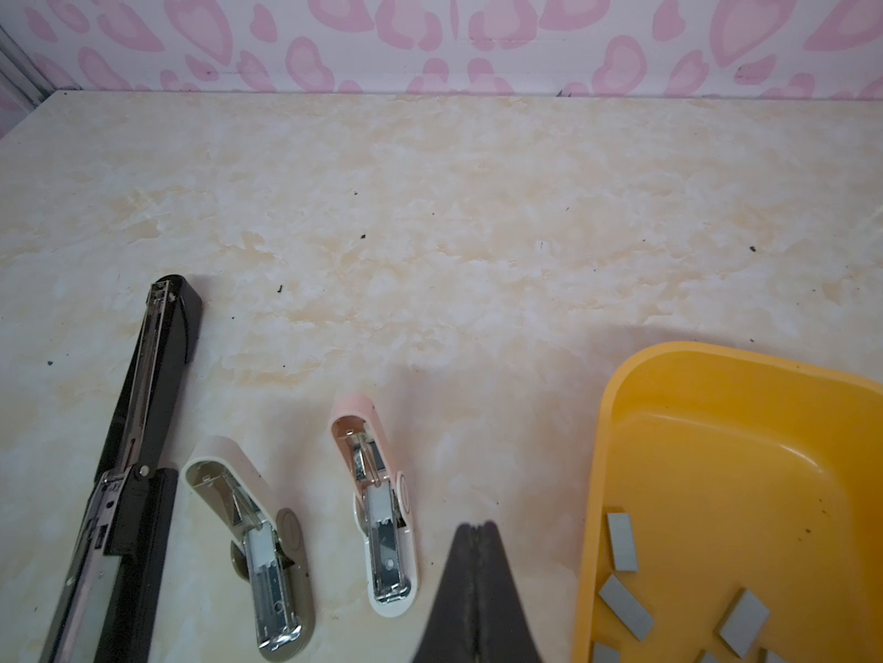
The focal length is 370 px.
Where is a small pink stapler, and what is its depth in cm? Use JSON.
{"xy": [379, 503], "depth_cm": 20.5}
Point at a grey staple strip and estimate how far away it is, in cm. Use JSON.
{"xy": [629, 611], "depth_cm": 19.0}
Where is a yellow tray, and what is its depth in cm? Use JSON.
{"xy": [792, 484], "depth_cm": 21.5}
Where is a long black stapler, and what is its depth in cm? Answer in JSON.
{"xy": [107, 604], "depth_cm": 19.1}
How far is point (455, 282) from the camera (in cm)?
30.4
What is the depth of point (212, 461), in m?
0.176
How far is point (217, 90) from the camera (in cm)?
49.9
